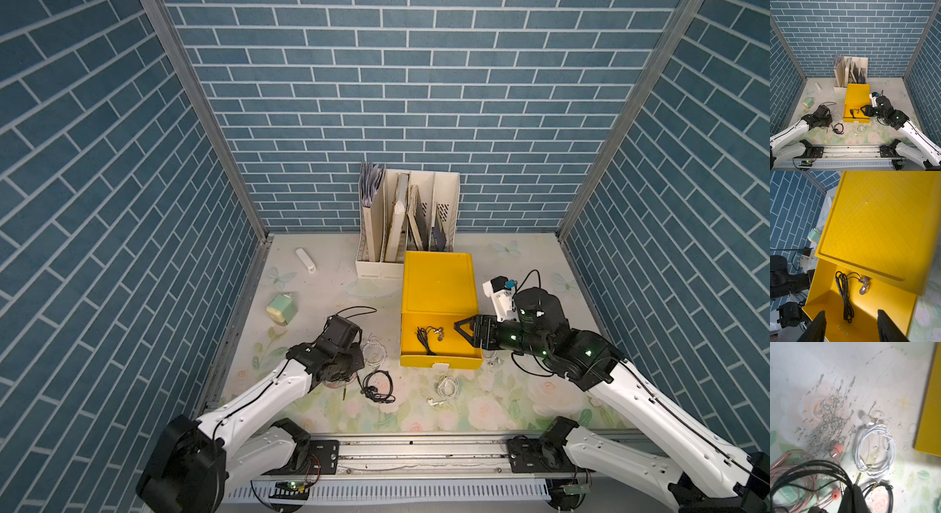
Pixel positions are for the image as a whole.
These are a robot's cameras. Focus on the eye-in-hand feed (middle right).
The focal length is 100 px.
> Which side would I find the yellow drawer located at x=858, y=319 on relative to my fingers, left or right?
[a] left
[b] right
b
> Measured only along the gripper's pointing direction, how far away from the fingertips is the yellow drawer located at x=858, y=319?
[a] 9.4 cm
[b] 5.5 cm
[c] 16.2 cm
b
